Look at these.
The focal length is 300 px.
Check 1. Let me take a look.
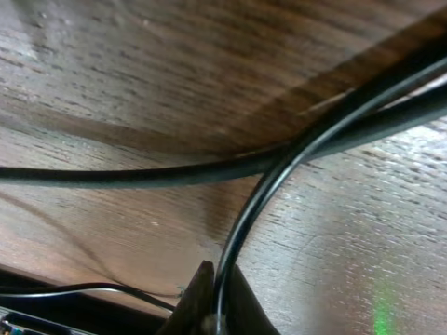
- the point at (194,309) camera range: 63 millimeters
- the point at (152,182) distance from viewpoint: 72 millimeters
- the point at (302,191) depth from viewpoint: 66 millimeters
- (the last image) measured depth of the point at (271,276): 106 millimeters
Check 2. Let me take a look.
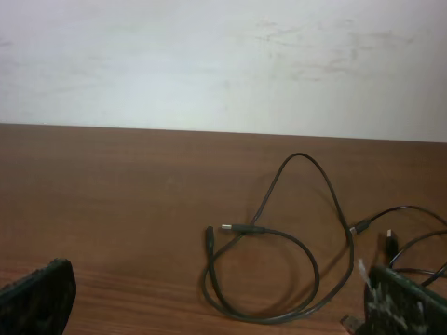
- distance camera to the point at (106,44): 585 millimeters
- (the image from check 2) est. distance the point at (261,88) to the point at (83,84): 373 millimeters
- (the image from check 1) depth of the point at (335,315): 123 millimeters
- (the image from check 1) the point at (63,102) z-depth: 60 millimeters
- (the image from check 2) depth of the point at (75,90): 640 millimeters
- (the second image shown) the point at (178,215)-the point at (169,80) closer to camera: The point at (178,215)
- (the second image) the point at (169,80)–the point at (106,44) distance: 138 millimeters
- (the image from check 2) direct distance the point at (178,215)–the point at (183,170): 120 millimeters
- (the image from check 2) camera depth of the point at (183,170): 503 millimeters
